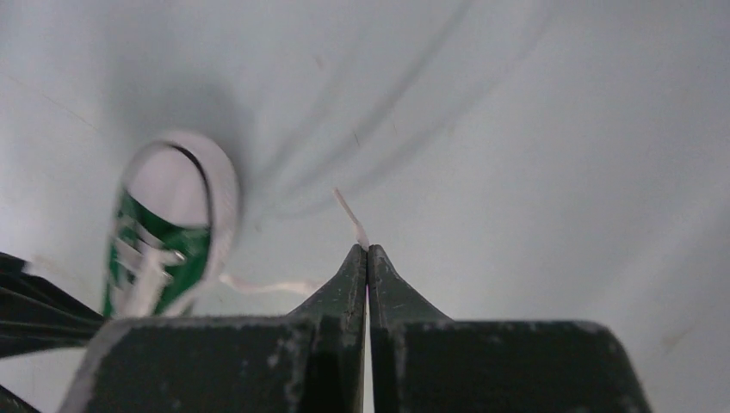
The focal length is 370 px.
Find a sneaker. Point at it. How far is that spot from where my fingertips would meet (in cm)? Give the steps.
Where the fingertips would meet: pixel (366, 251), depth ≈ 14.9 cm
Sneaker: pixel (176, 211), depth ≈ 25.8 cm
Forward = object depth − fingertip depth = 25.8 − 14.9 = 10.9 cm
Right of the fingertips ≈ -13.4 cm
Down from the fingertips ≈ -1.5 cm
Straight-line distance = √(forward² + right² + down²) = √(10.9² + (-13.4)² + (-1.5)²) = 17.3 cm
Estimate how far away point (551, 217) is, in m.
0.261
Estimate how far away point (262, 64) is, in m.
0.267
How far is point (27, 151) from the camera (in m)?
0.314
